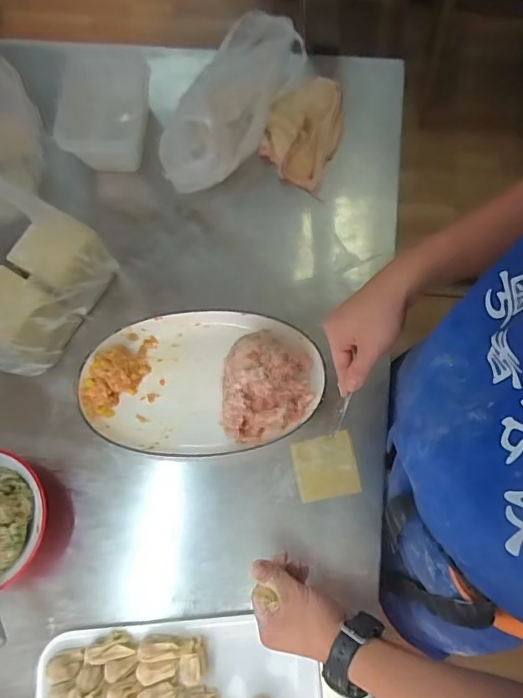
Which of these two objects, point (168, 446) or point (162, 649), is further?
point (168, 446)

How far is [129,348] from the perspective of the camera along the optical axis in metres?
0.708

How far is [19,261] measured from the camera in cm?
68.7

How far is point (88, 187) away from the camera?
2.768ft

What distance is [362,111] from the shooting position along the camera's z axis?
828mm

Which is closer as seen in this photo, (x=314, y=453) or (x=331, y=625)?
(x=331, y=625)

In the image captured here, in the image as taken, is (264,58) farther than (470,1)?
No

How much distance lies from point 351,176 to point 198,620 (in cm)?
67.0

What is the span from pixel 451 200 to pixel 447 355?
69.89 inches

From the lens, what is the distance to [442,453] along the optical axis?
1.109 feet

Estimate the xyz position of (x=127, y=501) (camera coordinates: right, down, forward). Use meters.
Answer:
(-0.168, 0.201, 0.643)

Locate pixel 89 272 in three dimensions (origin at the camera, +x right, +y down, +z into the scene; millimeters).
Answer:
(-214, -91, 681)

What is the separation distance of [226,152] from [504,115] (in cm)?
151.1

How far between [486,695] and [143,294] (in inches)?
25.34

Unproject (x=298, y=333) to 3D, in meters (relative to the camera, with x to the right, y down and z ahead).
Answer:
(0.054, -0.016, 0.672)

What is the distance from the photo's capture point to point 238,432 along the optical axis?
63.1 centimetres

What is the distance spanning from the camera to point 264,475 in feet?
2.078

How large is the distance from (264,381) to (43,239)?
12.91 inches

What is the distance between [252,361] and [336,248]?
261mm

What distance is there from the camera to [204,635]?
564 mm

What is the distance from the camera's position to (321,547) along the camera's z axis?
0.592 meters

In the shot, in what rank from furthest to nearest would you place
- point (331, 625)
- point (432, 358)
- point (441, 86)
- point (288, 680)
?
1. point (441, 86)
2. point (288, 680)
3. point (331, 625)
4. point (432, 358)

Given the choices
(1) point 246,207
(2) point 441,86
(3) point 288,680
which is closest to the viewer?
(3) point 288,680
